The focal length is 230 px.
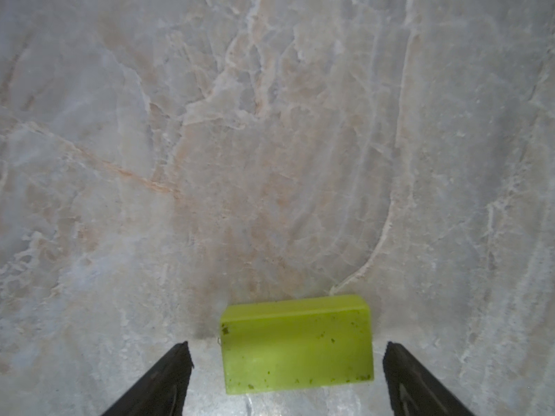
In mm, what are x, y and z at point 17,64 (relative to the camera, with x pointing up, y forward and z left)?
(58, 109, 111)

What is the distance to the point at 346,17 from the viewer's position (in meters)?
0.105

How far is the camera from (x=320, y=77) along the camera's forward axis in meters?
0.105

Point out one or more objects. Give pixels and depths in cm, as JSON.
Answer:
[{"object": "lime block", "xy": [297, 344], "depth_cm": 9.1}]

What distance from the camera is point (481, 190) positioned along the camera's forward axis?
0.337 ft

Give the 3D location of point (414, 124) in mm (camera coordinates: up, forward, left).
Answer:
(34, 104, -61)

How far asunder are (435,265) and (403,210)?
0.028 meters

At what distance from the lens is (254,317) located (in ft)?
0.301

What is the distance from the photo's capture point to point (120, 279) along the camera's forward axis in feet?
0.351

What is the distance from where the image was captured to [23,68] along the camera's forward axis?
0.108m

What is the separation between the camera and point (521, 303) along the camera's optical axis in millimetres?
102

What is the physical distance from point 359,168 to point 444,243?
51 millimetres

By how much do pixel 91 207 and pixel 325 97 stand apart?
0.113 meters

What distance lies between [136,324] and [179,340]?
0.021 meters

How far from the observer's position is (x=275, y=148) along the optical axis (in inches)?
4.15
